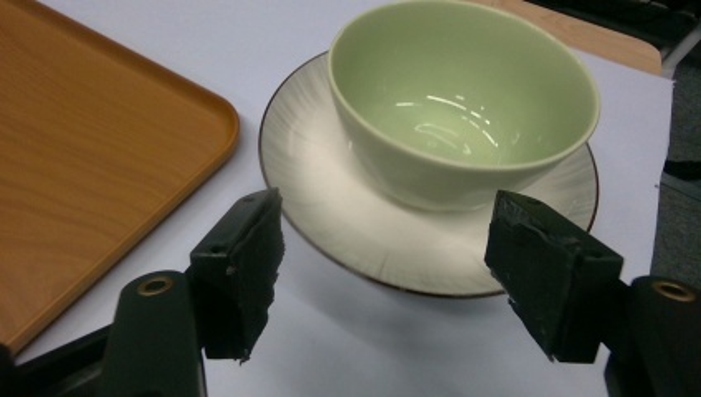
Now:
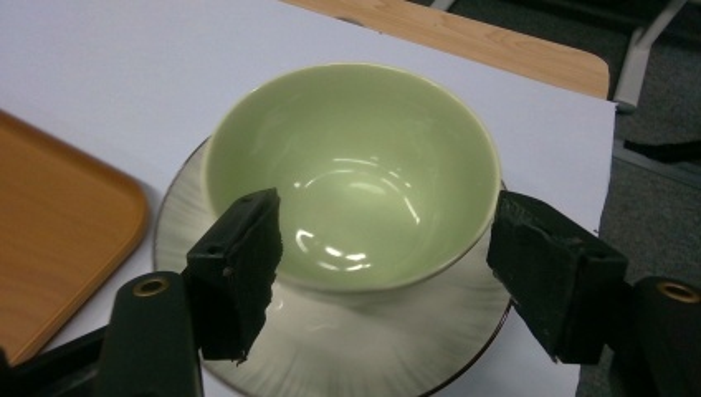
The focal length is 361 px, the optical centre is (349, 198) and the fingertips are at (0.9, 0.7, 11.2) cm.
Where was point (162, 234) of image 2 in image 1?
[266, 140]
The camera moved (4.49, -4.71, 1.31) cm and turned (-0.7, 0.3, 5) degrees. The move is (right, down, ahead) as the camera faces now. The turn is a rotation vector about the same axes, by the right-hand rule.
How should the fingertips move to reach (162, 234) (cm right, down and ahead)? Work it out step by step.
In image 1: (266, 140)
Lens distortion: small
Corrected for the turn = (266, 140) rotated by (0.7, -0.3, -5) degrees = (259, 143)
Disparity in x = 259 − 162 = 97 px
Pixels from centre = 259 − 349 = -90 px
Depth = (focal length × move right − pixels from centre × move ahead) / disparity = (361 × 4.49 − (-90) × 1.31) / 97 = (1620.89 − (-117.9)) / 97 = 1738.79 / 97 = 17.9 cm
Right of the camera = (x − centre x) × depth / focal length = (162 − 349) × 17.9 / 361 = -9.3 cm
Down from the camera = (y − centre y) × depth / focal length = (234 − 198) × 17.9 / 361 = 1.8 cm
From the fingertips = (right, down, depth) − fingertips = (-9.3, 1.8, 17.9) − (0.9, 0.7, 11.2) = (-10.2, 1.1, 6.7) cm
If I closed now, would that point be between the fingertips? no
